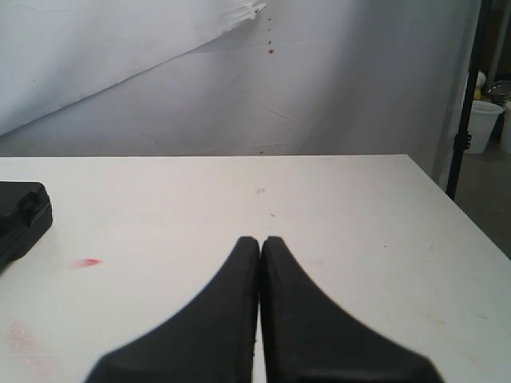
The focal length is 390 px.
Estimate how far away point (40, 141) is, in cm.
96.9
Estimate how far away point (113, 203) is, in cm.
55.1
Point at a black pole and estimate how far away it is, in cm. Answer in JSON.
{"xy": [461, 140], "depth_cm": 95.5}
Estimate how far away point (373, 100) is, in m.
0.983
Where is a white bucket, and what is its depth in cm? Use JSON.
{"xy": [485, 112], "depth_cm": 261.8}
